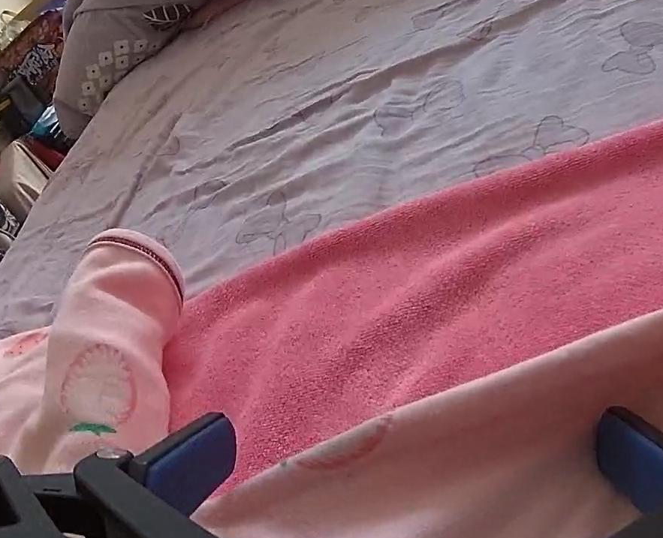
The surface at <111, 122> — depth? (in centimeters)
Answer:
61.0 centimeters
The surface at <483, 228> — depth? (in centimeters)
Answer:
20.3 centimeters
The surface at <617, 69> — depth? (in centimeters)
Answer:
23.7 centimeters
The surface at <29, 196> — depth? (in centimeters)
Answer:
140.2 centimeters
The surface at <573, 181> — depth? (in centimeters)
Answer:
19.5 centimeters
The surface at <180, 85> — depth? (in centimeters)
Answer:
56.9 centimeters
